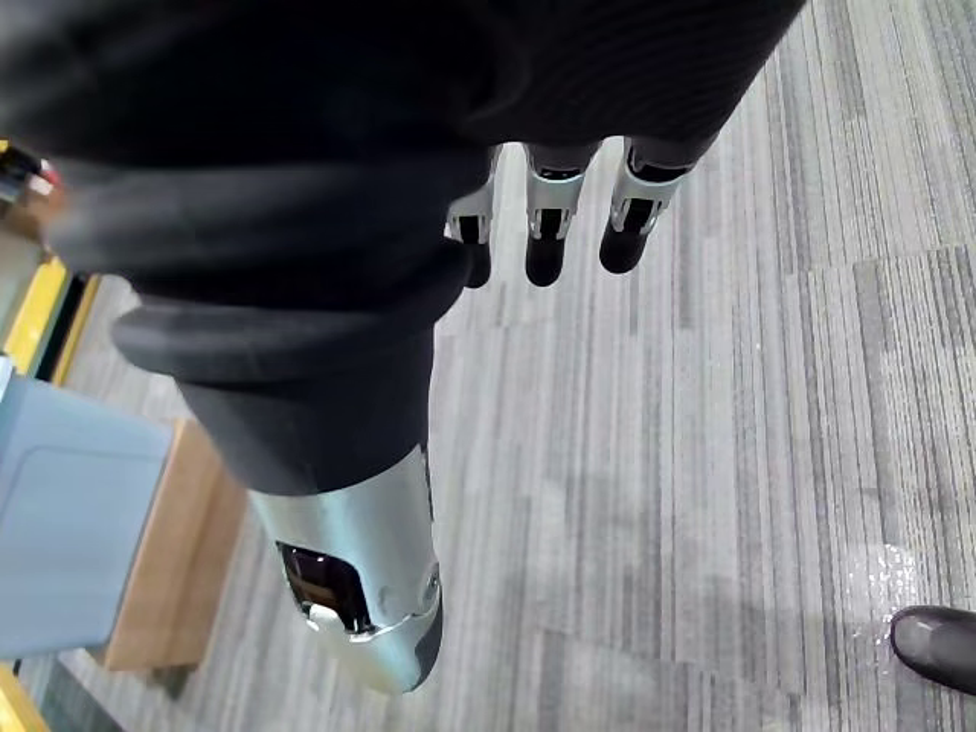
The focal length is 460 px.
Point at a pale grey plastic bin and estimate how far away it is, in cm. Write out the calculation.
Position in the image: (83, 464)
Edges: (86, 400), (86, 645)
Span in pixels = 645 - 400 = 245 px
Actual span ≈ 48.1 cm
Depth = focal length × actual span / span in pixels = 460 × 48.1 / 245 = 90.3 cm
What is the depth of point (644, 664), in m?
0.565
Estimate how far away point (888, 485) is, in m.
0.502
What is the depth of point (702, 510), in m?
0.577
